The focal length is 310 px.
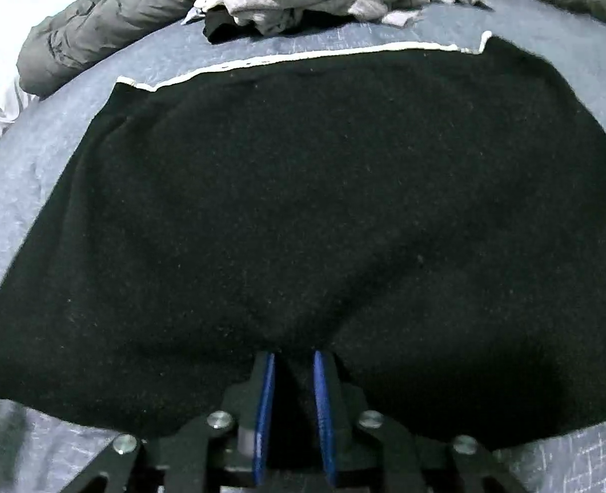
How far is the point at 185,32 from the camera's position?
454 millimetres

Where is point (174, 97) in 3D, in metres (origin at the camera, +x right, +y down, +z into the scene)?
(-0.102, -0.125, 0.216)

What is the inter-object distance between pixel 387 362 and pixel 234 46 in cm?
39.9

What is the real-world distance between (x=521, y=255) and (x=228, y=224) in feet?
0.425

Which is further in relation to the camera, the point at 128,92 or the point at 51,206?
the point at 128,92

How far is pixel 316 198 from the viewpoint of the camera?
138mm

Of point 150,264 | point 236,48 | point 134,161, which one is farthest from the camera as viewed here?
point 236,48

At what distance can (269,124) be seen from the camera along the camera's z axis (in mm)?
173

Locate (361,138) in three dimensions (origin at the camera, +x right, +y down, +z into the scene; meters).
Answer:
(0.031, -0.058, 0.155)

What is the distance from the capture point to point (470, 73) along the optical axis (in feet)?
0.595

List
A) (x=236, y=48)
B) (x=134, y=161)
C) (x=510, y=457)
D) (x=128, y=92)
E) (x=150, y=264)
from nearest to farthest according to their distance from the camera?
1. (x=510, y=457)
2. (x=150, y=264)
3. (x=134, y=161)
4. (x=128, y=92)
5. (x=236, y=48)

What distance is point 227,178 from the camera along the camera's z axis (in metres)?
0.155

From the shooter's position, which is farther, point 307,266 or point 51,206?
point 51,206

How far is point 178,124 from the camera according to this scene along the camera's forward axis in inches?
7.42

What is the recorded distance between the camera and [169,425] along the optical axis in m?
0.098

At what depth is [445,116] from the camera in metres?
0.155

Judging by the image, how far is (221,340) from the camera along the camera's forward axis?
0.110 metres

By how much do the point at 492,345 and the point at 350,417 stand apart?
0.190 feet

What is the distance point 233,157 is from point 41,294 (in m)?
0.145

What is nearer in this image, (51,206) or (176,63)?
(51,206)

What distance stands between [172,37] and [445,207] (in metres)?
0.612

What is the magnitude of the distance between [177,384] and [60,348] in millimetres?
78

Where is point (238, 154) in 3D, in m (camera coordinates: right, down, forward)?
(-0.035, -0.052, 0.164)
